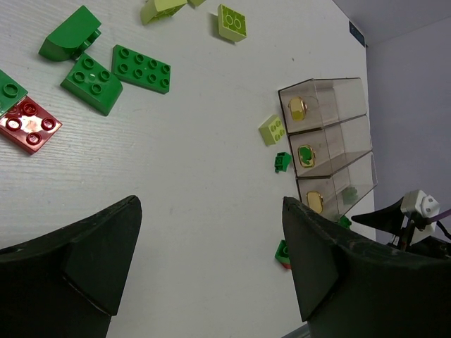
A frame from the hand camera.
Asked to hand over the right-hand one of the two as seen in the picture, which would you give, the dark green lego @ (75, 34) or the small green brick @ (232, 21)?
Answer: the small green brick
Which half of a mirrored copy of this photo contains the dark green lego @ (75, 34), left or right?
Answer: right
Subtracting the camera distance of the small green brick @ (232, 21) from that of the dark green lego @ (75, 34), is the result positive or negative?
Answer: negative
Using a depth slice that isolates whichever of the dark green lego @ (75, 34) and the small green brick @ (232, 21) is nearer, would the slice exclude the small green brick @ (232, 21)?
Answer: yes
